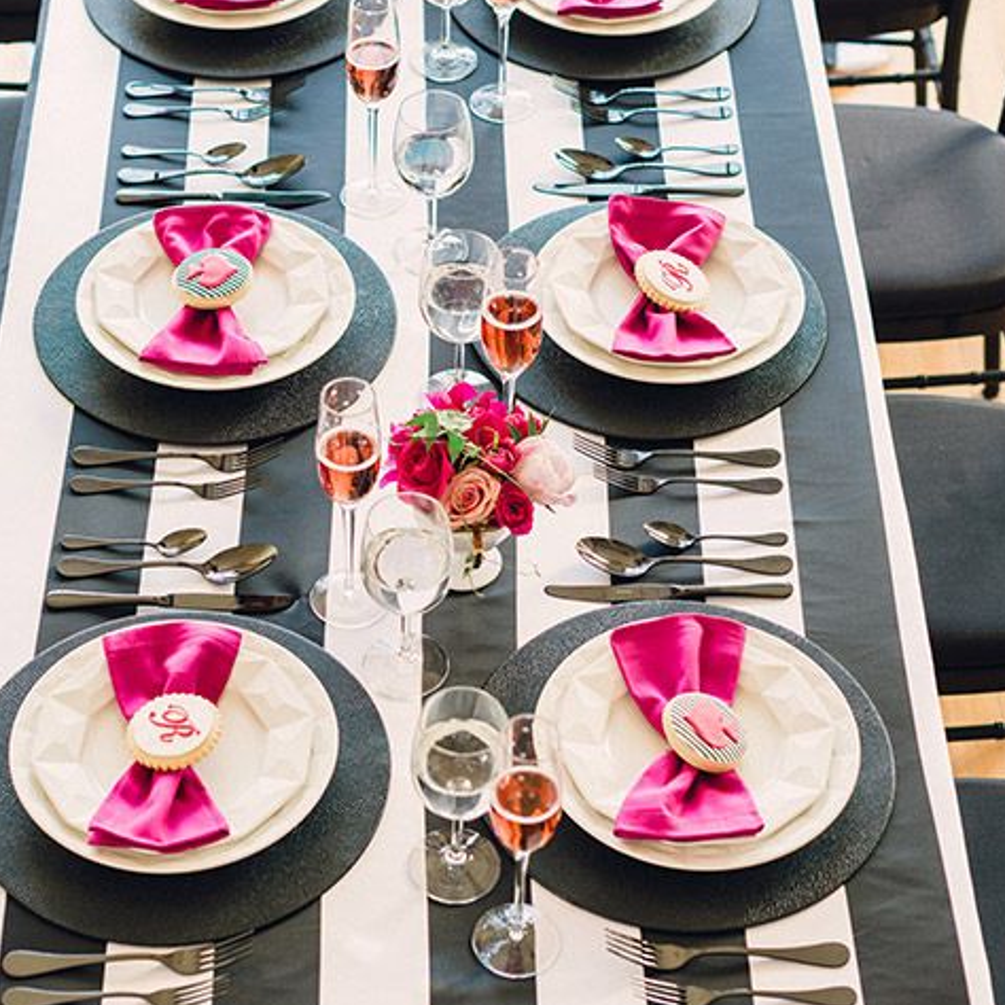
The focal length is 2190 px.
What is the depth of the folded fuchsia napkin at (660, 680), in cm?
193.4
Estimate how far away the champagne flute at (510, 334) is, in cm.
210.5
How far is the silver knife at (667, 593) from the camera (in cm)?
207.6
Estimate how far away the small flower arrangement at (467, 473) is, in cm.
191.1
